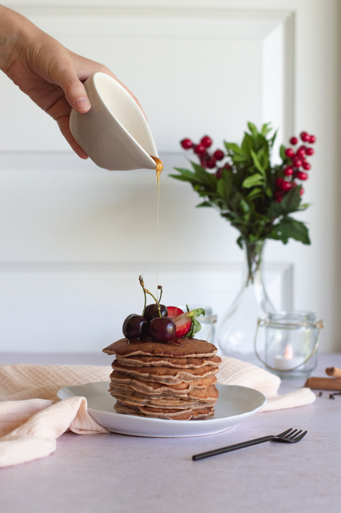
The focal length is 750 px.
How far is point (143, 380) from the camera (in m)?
0.695
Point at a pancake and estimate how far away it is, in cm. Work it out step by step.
Location: (162, 349)
Edges: (104, 349), (217, 350)
Size in pixels = √((217 - 104)² + (350 - 349)²) = 113 px
Physical size ≈ 10.5 cm
Distance from the camera = focal length × physical size / size in pixels = 750 × 10.5 / 113 = 69.7 cm
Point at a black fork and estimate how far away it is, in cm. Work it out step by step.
Location: (280, 437)
Edges: (192, 457), (307, 431)
Size in pixels = √((307 - 192)² + (457 - 431)²) = 118 px
Physical size ≈ 11.0 cm
Distance from the camera = focal length × physical size / size in pixels = 750 × 11.0 / 118 = 69.9 cm
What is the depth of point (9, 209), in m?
1.246
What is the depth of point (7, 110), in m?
1.246
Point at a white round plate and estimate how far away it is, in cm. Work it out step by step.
Location: (161, 428)
Edges: (58, 397), (258, 411)
Size in pixels = √((258 - 58)² + (411 - 397)²) = 200 px
Physical size ≈ 18.8 cm
Distance from the camera = focal length × physical size / size in pixels = 750 × 18.8 / 200 = 70.5 cm
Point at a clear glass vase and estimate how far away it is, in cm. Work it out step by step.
Location: (246, 308)
Edges: (236, 357), (259, 240)
Size in pixels = √((259 - 236)² + (357 - 240)²) = 119 px
Physical size ≈ 17.4 cm
Distance from the camera = focal length × physical size / size in pixels = 750 × 17.4 / 119 = 109.7 cm
